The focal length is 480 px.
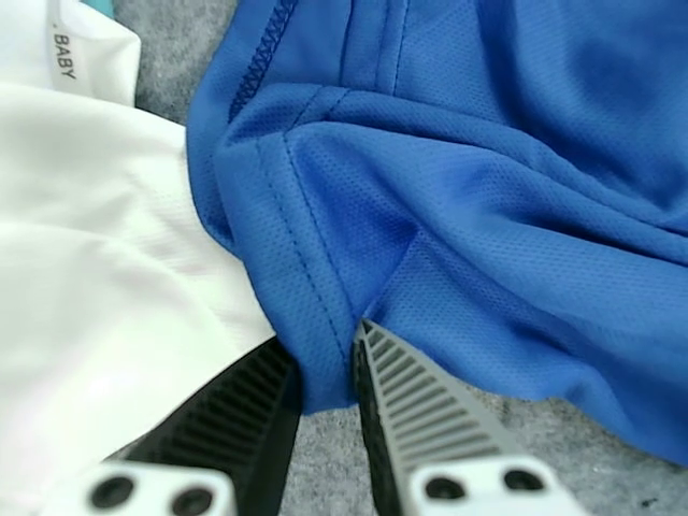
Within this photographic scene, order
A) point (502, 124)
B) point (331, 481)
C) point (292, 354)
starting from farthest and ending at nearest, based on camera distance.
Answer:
point (331, 481), point (502, 124), point (292, 354)

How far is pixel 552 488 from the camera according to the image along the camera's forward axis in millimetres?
72

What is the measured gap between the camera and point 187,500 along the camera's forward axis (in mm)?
71

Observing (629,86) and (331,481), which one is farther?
(331,481)

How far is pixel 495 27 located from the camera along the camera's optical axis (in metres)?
0.138

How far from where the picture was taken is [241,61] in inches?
5.46

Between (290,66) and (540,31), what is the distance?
71 millimetres

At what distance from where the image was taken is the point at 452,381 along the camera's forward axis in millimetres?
100

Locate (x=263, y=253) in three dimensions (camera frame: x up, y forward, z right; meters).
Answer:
(0.001, 0.124, -0.020)

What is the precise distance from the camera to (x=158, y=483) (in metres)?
0.073

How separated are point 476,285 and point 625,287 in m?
0.037

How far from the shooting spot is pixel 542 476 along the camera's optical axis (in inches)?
2.91

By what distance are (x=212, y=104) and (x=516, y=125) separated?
0.088m

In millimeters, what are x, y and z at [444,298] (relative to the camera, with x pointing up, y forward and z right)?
(-11, 139, 29)

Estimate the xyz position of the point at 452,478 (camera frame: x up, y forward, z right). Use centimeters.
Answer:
(-3.4, 7.4, 1.6)

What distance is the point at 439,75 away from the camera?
140mm

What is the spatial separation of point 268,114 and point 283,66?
0.017 metres

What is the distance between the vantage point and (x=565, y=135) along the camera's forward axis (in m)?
0.138

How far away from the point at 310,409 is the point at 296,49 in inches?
3.94

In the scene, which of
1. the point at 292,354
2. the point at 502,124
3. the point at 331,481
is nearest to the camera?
the point at 292,354

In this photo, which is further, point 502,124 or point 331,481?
point 331,481

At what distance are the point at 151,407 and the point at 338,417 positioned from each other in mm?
59

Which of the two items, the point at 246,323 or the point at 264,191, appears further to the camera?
the point at 246,323
